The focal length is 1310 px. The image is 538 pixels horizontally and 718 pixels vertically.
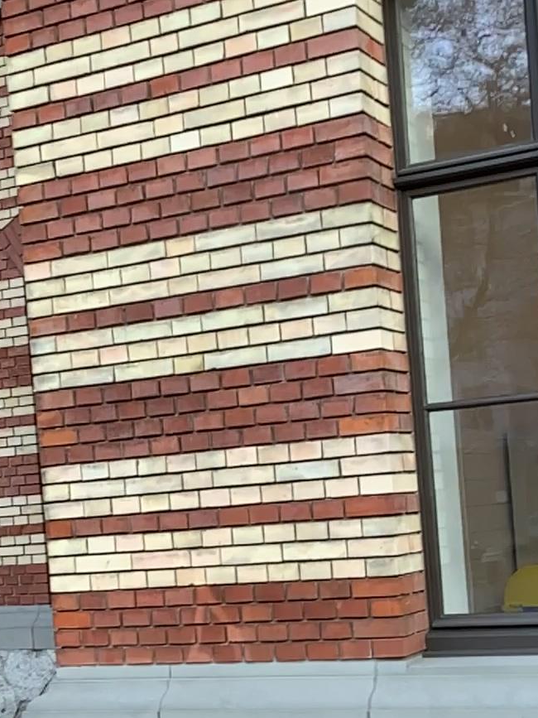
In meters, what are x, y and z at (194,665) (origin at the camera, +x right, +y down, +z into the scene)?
(-0.27, 1.11, 4.71)

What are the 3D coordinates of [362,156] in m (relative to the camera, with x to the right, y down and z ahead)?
(0.31, -0.68, 4.52)

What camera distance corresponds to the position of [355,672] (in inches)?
172

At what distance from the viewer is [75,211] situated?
5.10m

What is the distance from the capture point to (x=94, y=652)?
4916 millimetres

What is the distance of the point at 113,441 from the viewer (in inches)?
194

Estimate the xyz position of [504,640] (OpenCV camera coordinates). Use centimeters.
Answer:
(78, 93, 425)

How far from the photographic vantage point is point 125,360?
4.93 metres

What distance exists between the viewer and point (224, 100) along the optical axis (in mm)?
4777

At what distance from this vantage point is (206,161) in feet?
15.7

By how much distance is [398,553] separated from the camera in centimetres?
448

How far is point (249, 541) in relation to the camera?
4.65 meters
